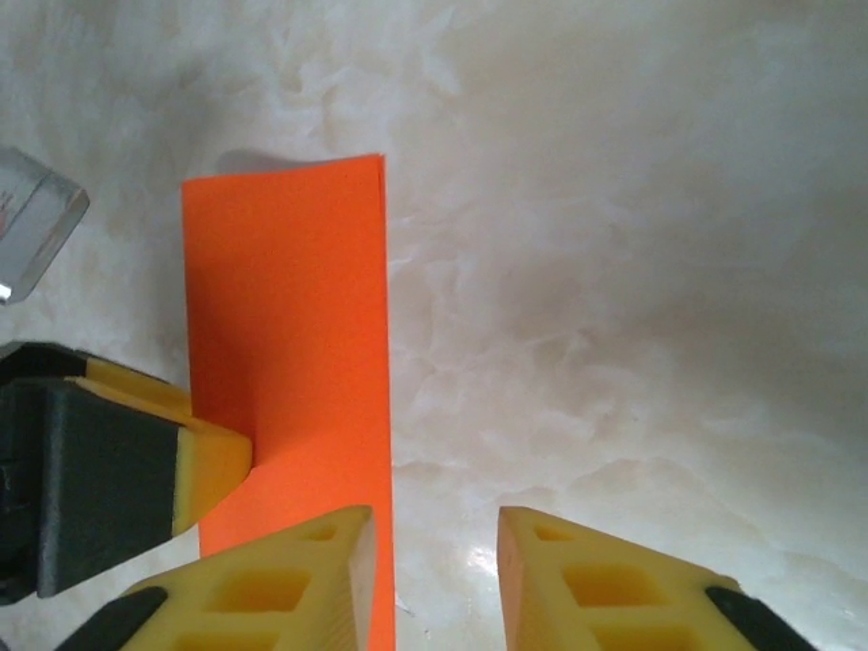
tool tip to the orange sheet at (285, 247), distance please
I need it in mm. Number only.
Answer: 135
